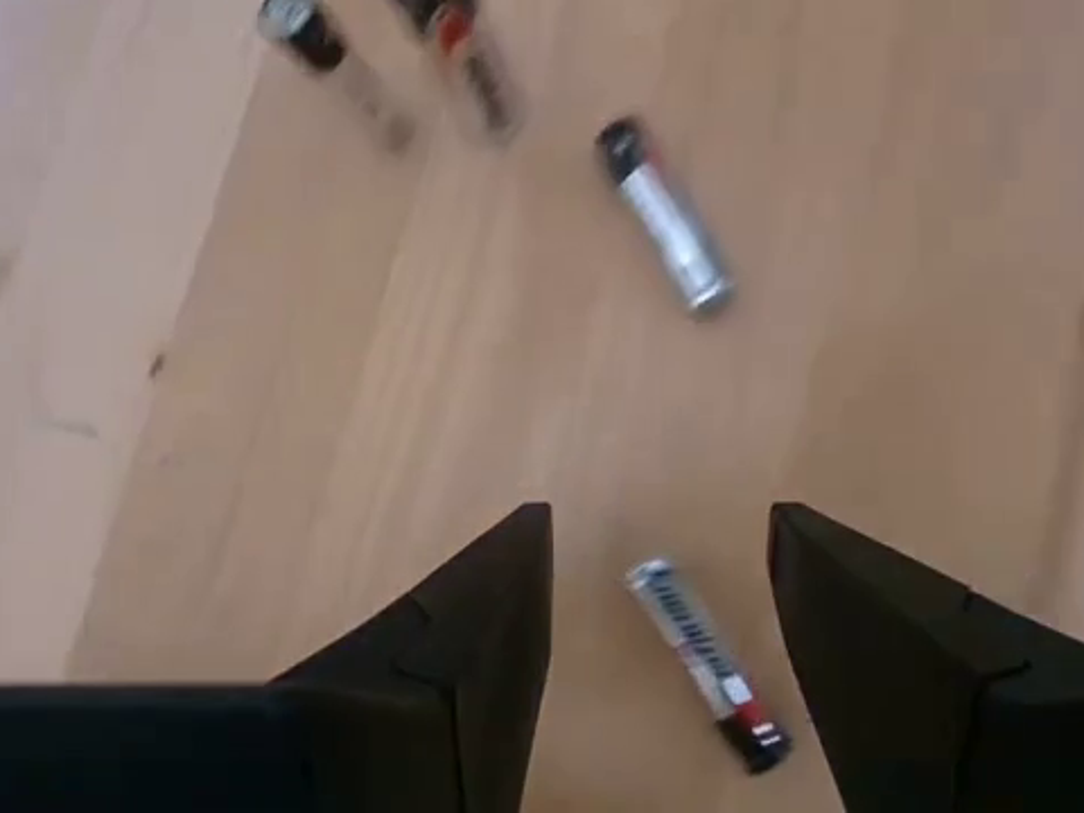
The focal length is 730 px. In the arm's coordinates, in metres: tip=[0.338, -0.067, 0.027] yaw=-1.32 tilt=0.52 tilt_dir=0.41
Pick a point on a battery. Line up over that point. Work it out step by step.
Battery: at (757, 737)
Spot straight below the gripper: (664, 539)
Gap right in the image ≈ 0.017 m
Gap up in the image ≈ -0.037 m
Image right, in the arm's axes = (cos(yaw), sin(yaw)) = (cos(-1.32), sin(-1.32)) = (0.248, -0.969)
Image up, in the arm's axes = (-sin(yaw), cos(yaw)) = (0.969, 0.248)
Move = gap right * image right + gap up * image up = 0.017 * (0.248, -0.969) + (-0.037) * (0.969, 0.248) = (-0.032, -0.026) m
Target = tip + move = (0.338, -0.067) + (-0.032, -0.026) = (0.306, -0.093) m
Length of the move = sqrt((-0.032)^2 + (-0.026)^2) = 0.041 m
Lined up before moving (within 0.02 m)? 0.041 >= 0.02, so no
